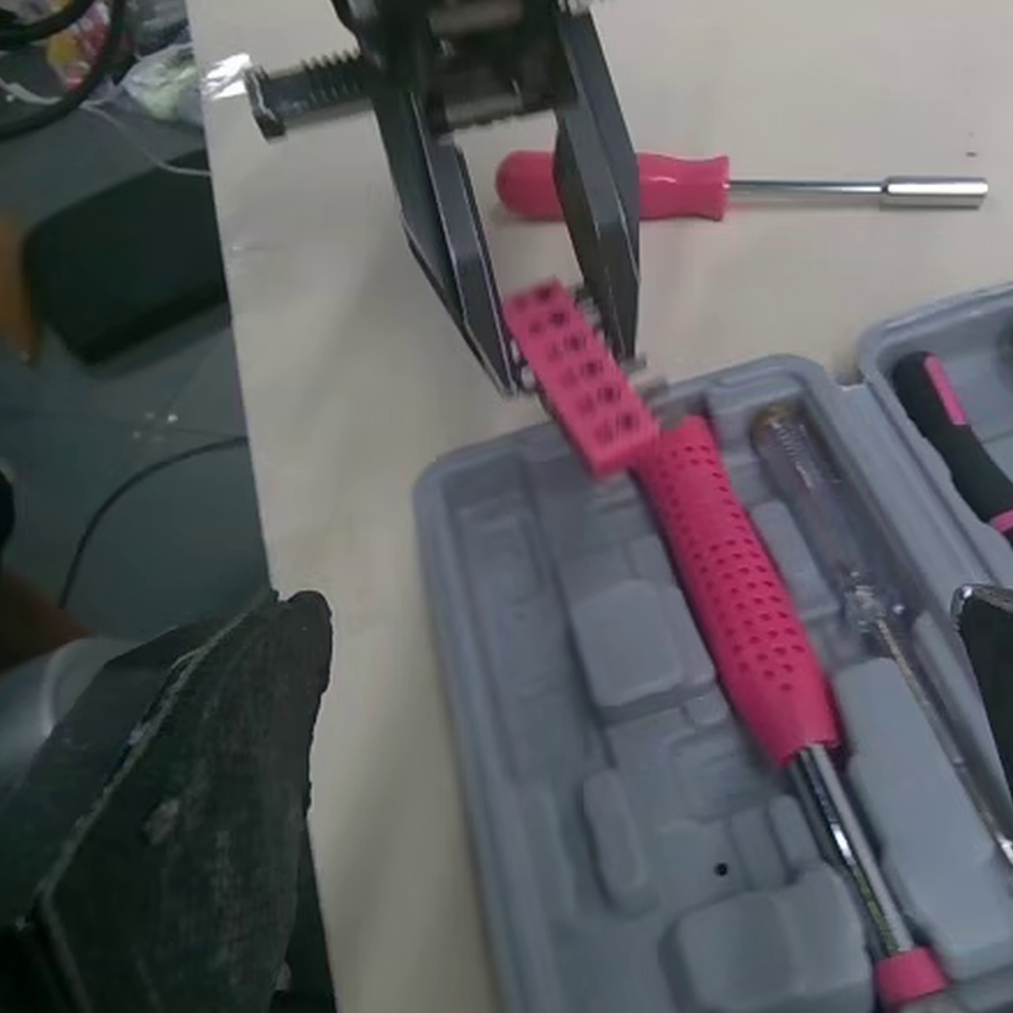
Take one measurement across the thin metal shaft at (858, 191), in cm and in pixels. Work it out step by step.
Physical size ≈ 8.7 cm
Endpoints: (730, 191), (988, 191)
Size in the image = 988 − 730 = 258 px
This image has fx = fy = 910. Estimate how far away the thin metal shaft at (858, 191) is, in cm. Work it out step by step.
Distance = focal length × physical size ÷ size in the image = 910 × 8.7 ÷ 258 = 30.7 cm
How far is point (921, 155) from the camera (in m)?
0.33
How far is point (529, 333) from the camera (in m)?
0.20
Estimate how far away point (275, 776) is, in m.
0.08
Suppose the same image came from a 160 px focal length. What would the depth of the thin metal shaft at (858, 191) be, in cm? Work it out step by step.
Distance = focal length × physical size ÷ size in the image = 160 × 8.7 ÷ 258 = 5.4 cm
